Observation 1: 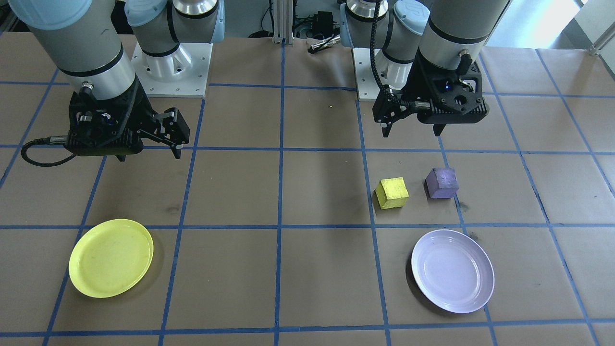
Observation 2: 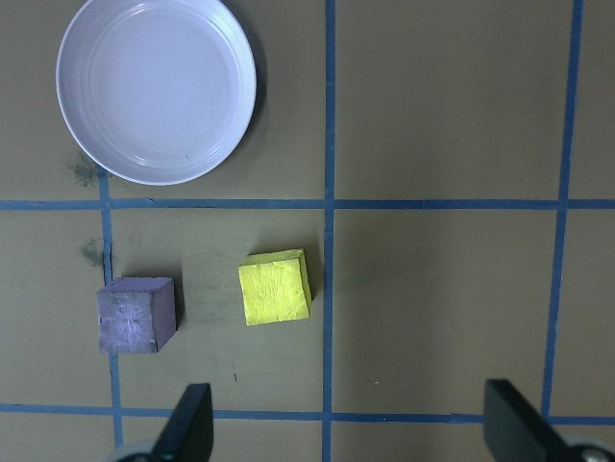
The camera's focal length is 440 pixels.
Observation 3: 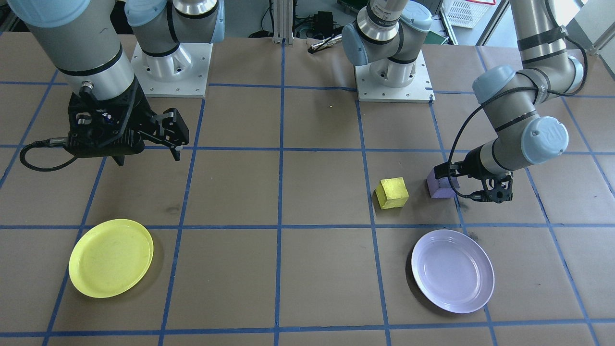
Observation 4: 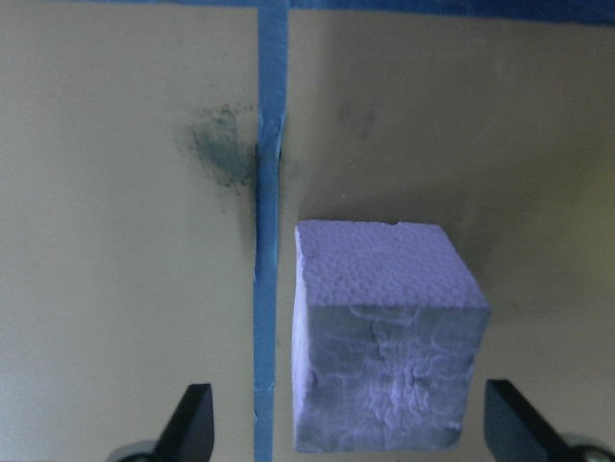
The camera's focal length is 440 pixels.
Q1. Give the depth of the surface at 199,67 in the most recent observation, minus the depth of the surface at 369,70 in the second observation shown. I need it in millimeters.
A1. -296

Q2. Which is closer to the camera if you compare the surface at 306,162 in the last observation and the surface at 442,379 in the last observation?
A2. surface at 442,379 in the last observation

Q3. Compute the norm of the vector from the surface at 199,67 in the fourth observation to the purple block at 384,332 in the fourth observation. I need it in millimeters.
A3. 107

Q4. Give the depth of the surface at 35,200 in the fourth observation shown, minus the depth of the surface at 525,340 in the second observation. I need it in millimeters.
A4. -305

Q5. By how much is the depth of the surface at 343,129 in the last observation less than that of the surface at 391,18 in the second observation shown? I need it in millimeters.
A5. 277

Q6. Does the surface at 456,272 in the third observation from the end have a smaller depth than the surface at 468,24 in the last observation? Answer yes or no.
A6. no

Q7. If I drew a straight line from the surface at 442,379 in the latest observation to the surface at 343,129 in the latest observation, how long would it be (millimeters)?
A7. 92

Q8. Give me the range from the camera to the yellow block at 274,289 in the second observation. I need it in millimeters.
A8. 421

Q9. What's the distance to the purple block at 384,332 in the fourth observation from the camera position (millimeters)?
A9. 134

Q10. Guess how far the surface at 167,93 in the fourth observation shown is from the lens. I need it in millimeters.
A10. 155

